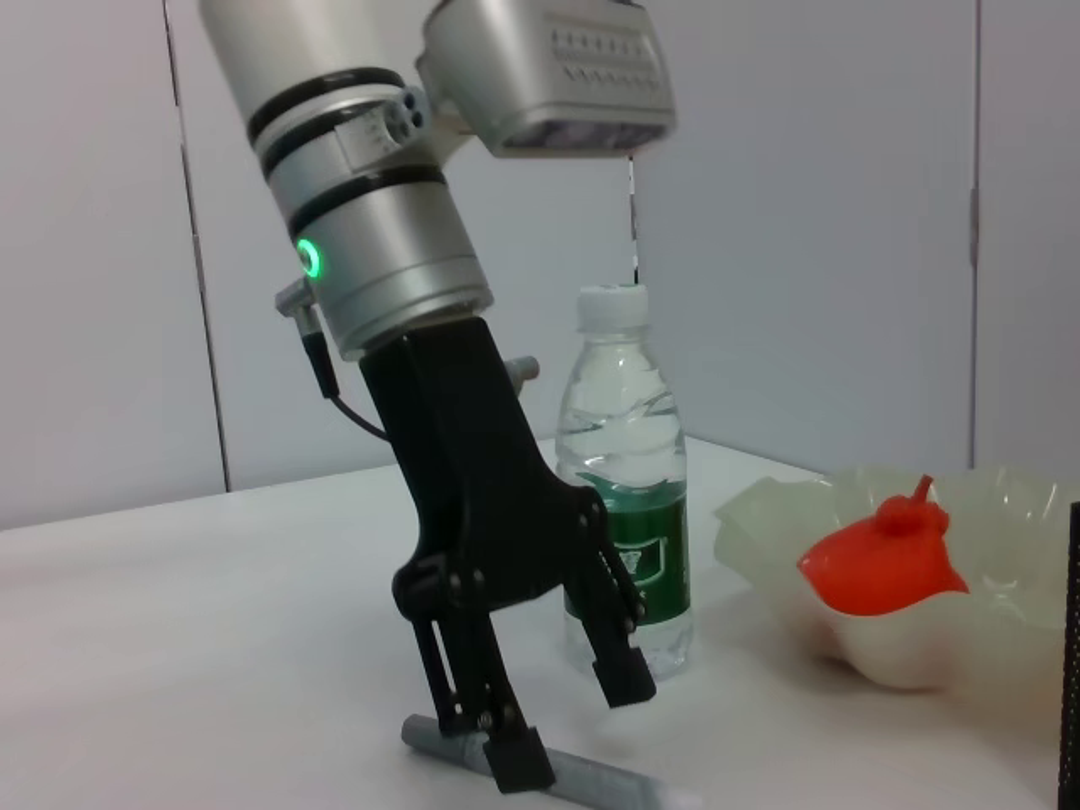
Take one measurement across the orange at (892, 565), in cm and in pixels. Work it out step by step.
Real size ≈ 6.1 cm
Edges: (829, 605), (944, 534)
Size in the image = √((944 − 829)² + (605 − 534)²) = 135 px
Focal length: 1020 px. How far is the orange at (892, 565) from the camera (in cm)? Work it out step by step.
Distance = focal length × real size ÷ size in the image = 1020 × 6.1 ÷ 135 = 46.1 cm
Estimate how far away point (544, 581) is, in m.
0.34
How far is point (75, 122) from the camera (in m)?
0.79
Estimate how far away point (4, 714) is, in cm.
48.7
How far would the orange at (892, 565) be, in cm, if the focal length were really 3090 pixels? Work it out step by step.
Distance = focal length × real size ÷ size in the image = 3090 × 6.1 ÷ 135 = 139.6 cm
